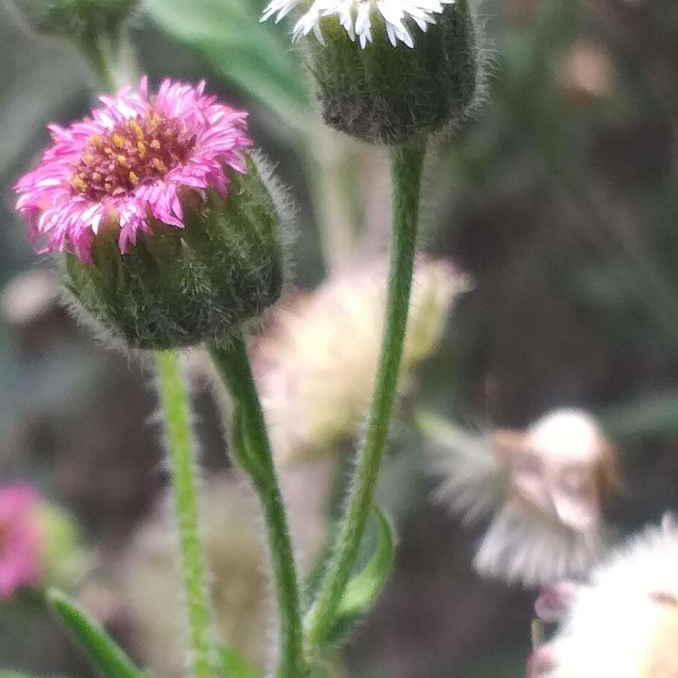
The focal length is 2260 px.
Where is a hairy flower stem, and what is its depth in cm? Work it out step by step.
Position in the image: (384, 387)
Opposite edges: (316, 647), (420, 137)
Apparent size = sqrt((420 - 316)^2 + (647 - 137)^2) = 520 px
Real size ≈ 2.6 cm
Distance from the camera = focal length * real size / apparent size = 2260 * 2.6 / 520 = 11.3 cm
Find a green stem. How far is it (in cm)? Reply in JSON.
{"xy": [317, 625], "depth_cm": 11.4}
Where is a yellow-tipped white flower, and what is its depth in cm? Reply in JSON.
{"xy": [387, 16], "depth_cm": 10.7}
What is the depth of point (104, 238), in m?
0.11
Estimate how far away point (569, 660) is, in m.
0.12
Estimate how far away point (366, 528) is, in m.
0.12
